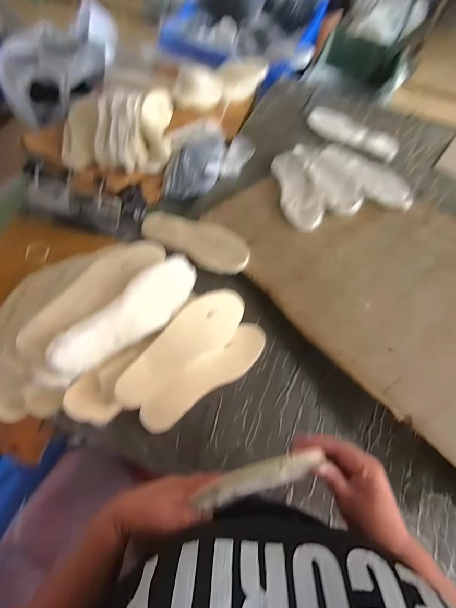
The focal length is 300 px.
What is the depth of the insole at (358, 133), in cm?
90.2
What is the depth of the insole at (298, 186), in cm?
77.1
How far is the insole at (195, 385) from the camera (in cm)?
58.2
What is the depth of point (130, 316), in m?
0.504
